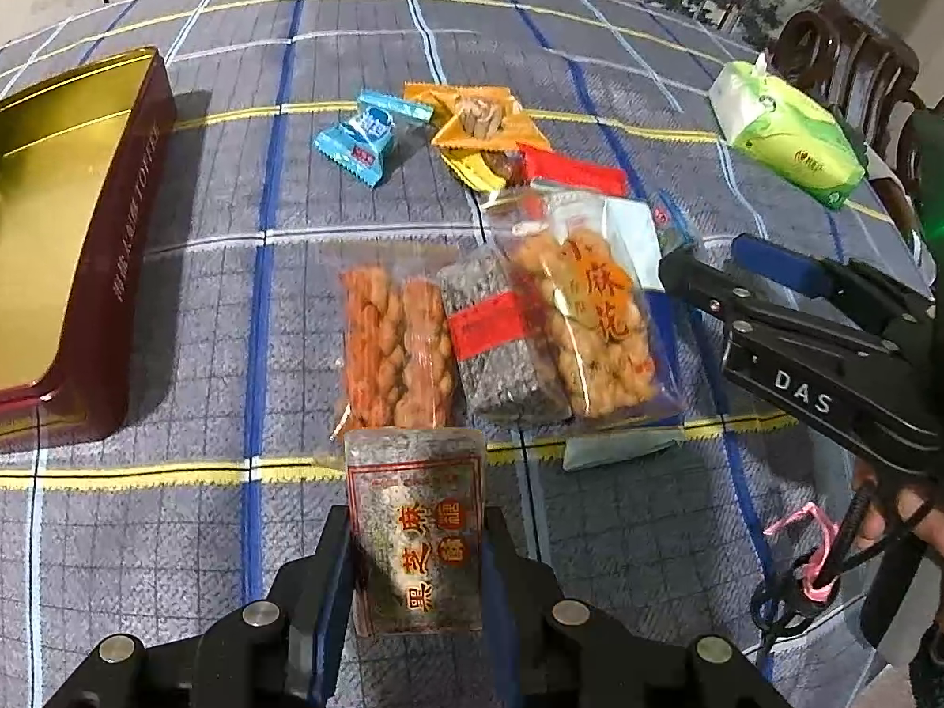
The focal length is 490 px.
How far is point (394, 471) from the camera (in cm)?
10.8
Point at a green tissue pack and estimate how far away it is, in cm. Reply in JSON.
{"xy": [764, 114], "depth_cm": 25.7}
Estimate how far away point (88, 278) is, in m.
0.145
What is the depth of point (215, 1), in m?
0.329
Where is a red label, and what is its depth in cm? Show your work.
Position in the image: (487, 325)
Opposite edges: (451, 337), (521, 312)
Size in pixels = sqrt((521 - 451)^2 + (337 - 312)^2) = 74 px
Actual size: about 2.6 cm
Distance from the camera = focal length * actual size / size in pixels = 490 * 2.6 / 74 = 17.2 cm
